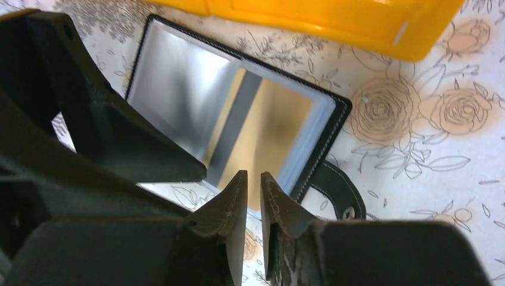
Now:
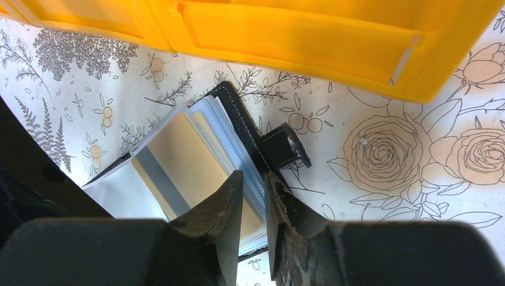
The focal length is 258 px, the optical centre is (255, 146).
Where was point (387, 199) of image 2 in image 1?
[382, 148]
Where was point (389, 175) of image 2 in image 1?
[385, 128]
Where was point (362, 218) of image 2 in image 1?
[361, 165]
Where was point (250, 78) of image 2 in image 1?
[269, 44]
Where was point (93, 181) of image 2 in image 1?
hidden
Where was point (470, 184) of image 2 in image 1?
[447, 134]
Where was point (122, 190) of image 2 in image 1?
hidden
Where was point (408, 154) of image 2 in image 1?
[401, 110]
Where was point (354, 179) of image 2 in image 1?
[356, 131]
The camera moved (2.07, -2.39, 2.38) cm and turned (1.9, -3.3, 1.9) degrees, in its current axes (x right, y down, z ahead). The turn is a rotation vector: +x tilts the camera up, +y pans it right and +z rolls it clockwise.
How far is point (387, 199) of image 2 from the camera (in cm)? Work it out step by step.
In image 1: (382, 148)
Lens distortion: small
Without the rotation = (382, 148) rotated by (-1.9, 3.3, -1.9) degrees = (401, 152)
Shift in y = 152 − 199 = -47 px
Pixels from centre = 152 − 146 = 6 px
Depth = (focal length × move down − pixels from centre × move ahead) ÷ shift = (258 × (-2.39) − 6 × 2.38) ÷ (-47) = (-616.62 − 14.28) ÷ (-47) = -630.9 ÷ (-47) = 13.4 cm
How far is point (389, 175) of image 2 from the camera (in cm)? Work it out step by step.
In image 1: (385, 128)
Lens distortion: small
Without the rotation = (385, 128) rotated by (-1.9, 3.3, -1.9) degrees = (403, 131)
Shift in y = 131 − 175 = -44 px
Pixels from centre = 131 − 146 = -15 px
Depth = (focal length × move down − pixels from centre × move ahead) ÷ shift = (258 × (-2.39) − (-15) × 2.38) ÷ (-44) = (-616.62 − (-35.7)) ÷ (-44) = -580.92 ÷ (-44) = 13.2 cm
